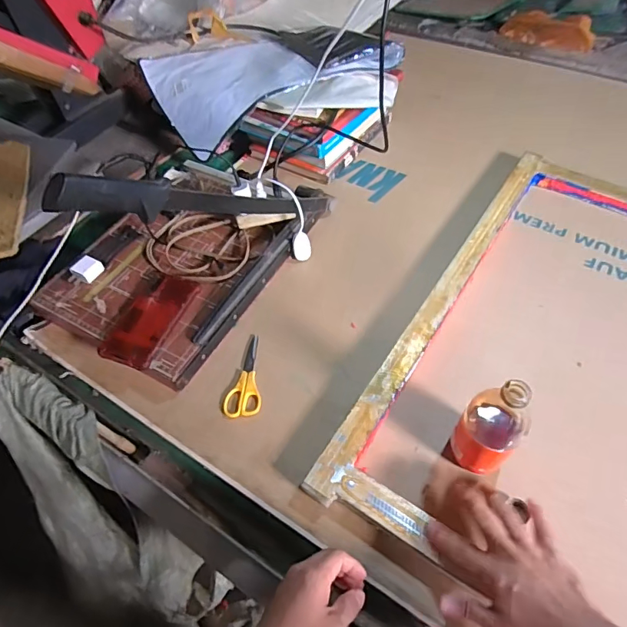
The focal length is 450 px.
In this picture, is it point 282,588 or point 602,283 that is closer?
point 282,588

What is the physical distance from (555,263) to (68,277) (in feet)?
2.61

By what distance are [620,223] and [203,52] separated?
966mm

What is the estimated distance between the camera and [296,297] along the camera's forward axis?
28.58 inches

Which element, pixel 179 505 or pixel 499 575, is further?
pixel 179 505

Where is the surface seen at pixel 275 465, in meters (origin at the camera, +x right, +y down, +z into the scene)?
(-0.049, 0.195, 0.582)

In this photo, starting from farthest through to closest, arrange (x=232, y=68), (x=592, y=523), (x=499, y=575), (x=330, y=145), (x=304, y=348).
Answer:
(x=232, y=68)
(x=330, y=145)
(x=304, y=348)
(x=592, y=523)
(x=499, y=575)

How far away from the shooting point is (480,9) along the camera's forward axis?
1.79m

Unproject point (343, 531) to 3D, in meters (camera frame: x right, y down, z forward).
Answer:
(0.034, 0.248, 0.515)

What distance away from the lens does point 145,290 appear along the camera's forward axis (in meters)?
0.70

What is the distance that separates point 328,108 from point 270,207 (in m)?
0.27

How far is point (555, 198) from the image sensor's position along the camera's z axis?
83.1 cm

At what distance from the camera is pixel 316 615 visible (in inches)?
15.98

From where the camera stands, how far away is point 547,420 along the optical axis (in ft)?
1.96

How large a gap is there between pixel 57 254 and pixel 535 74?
4.023 feet

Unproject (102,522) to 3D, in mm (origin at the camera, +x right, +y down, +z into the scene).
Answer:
(-352, 349, 756)

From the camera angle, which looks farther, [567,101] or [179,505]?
[567,101]

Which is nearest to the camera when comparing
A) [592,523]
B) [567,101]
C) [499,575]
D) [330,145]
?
[499,575]

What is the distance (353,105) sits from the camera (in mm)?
882

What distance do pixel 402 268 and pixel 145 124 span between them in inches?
30.28

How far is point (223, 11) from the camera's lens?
1.17 meters

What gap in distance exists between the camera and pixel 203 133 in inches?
35.73

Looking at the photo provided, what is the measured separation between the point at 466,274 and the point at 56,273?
0.65 m
